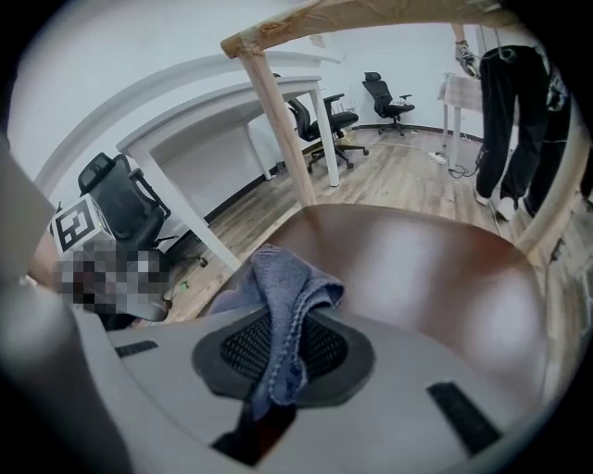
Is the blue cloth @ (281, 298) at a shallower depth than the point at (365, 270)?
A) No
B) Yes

B

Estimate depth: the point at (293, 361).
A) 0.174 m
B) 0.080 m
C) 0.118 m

B

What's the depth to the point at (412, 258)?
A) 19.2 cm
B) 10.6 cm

B

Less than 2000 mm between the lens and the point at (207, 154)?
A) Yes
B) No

A

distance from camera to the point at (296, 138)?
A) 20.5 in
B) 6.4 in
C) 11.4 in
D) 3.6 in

B

